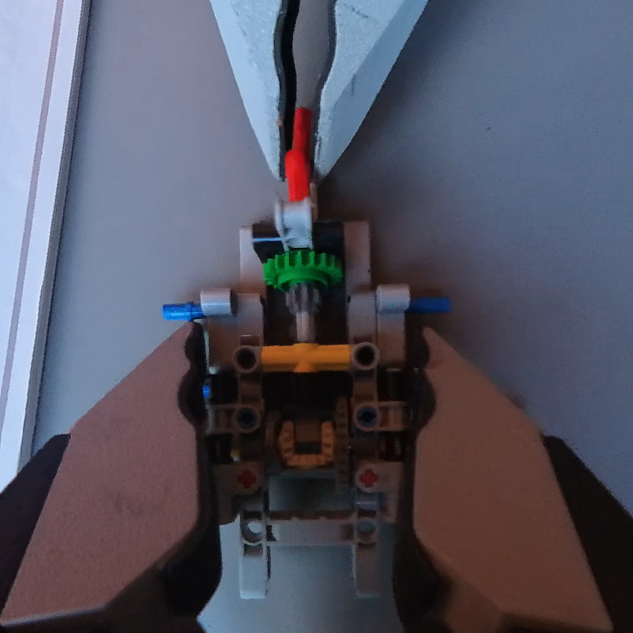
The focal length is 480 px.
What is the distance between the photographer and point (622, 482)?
0.15 meters

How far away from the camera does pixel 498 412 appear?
0.10 meters

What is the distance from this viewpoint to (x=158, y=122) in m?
0.17

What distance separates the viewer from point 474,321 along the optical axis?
0.513ft

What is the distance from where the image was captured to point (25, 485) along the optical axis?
7.6cm

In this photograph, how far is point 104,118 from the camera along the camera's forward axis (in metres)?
0.17

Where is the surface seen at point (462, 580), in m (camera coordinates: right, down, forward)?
(0.020, 0.037, 0.062)

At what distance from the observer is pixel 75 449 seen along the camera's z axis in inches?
3.34

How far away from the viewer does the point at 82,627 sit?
56mm

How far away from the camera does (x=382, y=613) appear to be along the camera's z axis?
139 millimetres
